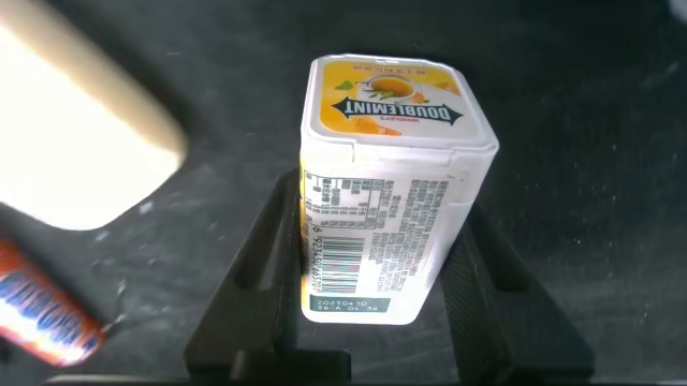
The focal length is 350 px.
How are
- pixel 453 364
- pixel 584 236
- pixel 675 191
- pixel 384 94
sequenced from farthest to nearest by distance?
1. pixel 453 364
2. pixel 584 236
3. pixel 675 191
4. pixel 384 94

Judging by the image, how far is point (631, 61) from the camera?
103 mm

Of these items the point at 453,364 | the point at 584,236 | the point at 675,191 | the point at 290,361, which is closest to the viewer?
the point at 290,361

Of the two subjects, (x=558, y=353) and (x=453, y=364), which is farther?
(x=453, y=364)

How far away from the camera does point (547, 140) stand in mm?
121

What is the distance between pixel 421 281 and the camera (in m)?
0.119

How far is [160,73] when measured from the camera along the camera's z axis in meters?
0.111

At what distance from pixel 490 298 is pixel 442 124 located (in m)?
0.045

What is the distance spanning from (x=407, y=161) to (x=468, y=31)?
4.5cm

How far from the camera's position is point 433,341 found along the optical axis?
227 millimetres

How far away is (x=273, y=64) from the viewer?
0.108m

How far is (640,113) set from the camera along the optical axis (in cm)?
11.3

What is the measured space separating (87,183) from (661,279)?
0.254 m

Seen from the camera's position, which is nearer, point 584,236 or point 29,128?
point 29,128

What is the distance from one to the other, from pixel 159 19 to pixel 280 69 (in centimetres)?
3.7

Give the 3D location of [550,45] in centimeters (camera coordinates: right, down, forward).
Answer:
(6.1, -4.4, 10.1)

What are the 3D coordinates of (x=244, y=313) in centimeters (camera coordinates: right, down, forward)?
(-2.2, 2.7, 8.0)

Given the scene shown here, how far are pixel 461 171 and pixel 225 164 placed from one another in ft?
0.295

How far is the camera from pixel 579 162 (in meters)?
0.127

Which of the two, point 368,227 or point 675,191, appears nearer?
point 368,227

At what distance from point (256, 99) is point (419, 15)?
5.7 cm

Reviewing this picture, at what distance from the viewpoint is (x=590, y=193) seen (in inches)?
5.37

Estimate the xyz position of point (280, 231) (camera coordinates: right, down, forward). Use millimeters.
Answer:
(-18, 10, 105)
